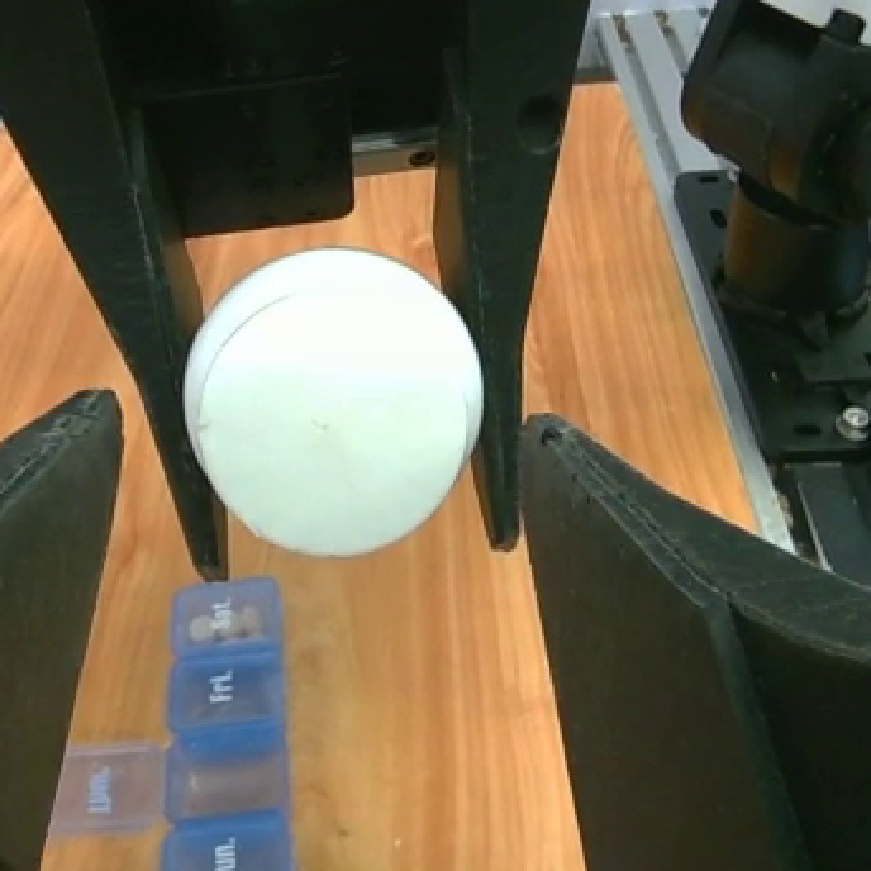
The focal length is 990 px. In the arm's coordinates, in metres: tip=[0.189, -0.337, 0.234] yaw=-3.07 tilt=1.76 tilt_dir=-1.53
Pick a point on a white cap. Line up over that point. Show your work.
White cap: pixel (332, 398)
Going straight down, the gripper lands at: (317, 423)
Error right in the picture: about 0.004 m
Error up in the picture: about -0.005 m, after correcting for the viewing angle (in raw pixels, the point is above the landing spot)
Picture right, in the arm's axes = (cos(yaw), sin(yaw)) = (cos(-3.07), sin(-3.07)) = (-0.997, -0.072)
Picture up, in the arm's axes = (-sin(yaw), cos(yaw)) = (0.072, -0.997)
Move = error right * picture right + error up * picture up = 0.004 * (-0.997, -0.072) + (-0.005) * (0.072, -0.997) = (-0.004, 0.005) m
New position = tip + move = (0.189, -0.337) + (-0.004, 0.005) = (0.185, -0.332) m
Distance to move = sqrt((-0.004)^2 + 0.005^2) = 0.006 m
Lined up before moving (within 0.02 m)? 0.006 < 0.02, so yes
